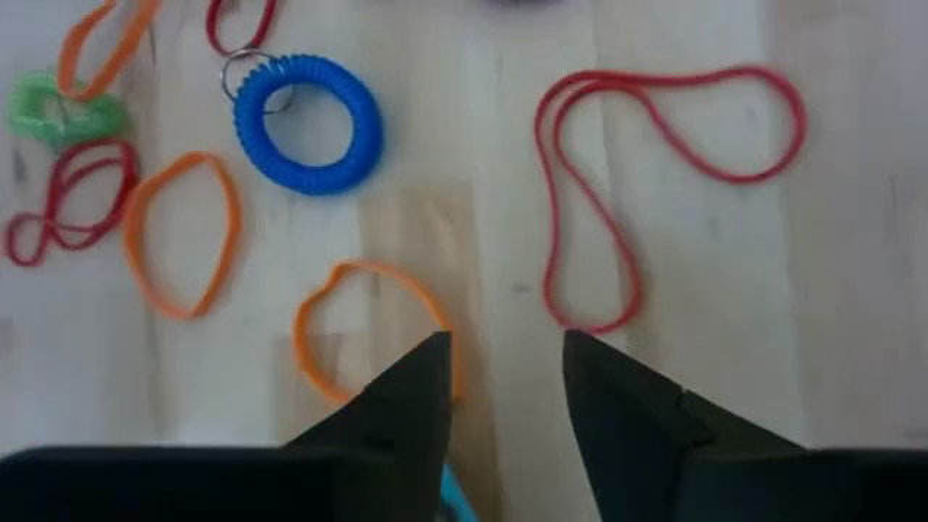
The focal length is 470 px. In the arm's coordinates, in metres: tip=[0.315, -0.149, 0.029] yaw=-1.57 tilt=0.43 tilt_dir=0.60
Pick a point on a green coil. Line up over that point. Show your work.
Green coil: at (97, 121)
Spot straight below the gripper: (534, 325)
Error right in the image ≈ -0.184 m
Error up in the image ≈ 0.083 m
Image right, in the arm's axes = (cos(yaw), sin(yaw)) = (cos(-1.57), sin(-1.57)) = (0.001, -1.000)
Image up, in the arm's axes = (-sin(yaw), cos(yaw)) = (1.000, 0.001)
Move = error right * image right + error up * image up = -0.184 * (0.001, -1.000) + 0.083 * (1.000, 0.001) = (0.083, 0.184) m
Goal = tip + move = (0.315, -0.149) + (0.083, 0.184) = (0.398, 0.035) m
Length of the move = sqrt(0.083^2 + 0.184^2) = 0.202 m
Already lined up (within 0.02 m)? 0.202 >= 0.02, so no
